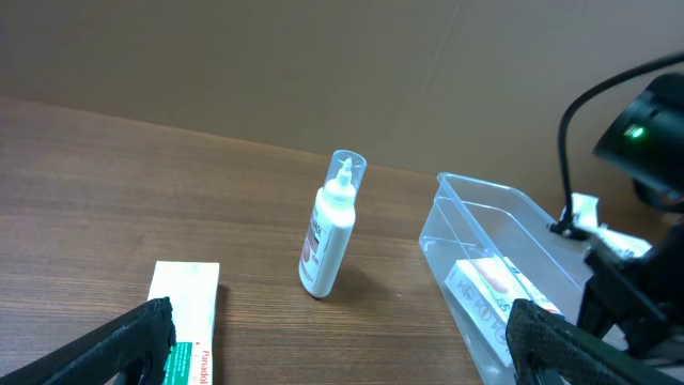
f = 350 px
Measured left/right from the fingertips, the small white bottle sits 0.007 metres left.
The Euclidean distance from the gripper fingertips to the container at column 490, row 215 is 0.426 metres.
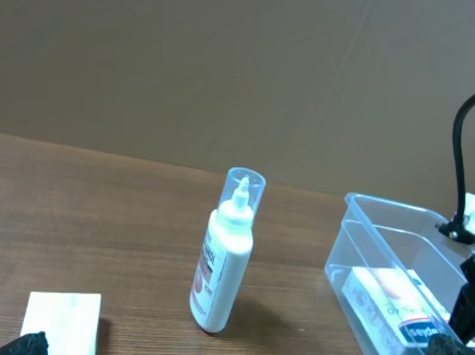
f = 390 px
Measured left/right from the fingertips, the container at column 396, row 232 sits 0.188 metres right.
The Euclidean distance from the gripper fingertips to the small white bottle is 0.193 metres.
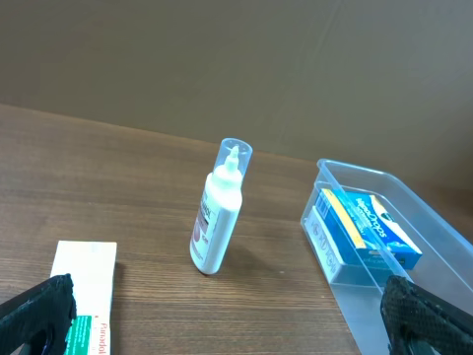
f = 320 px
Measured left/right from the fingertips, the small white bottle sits 0.007 metres left.
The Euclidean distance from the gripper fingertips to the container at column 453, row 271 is 0.359 metres.
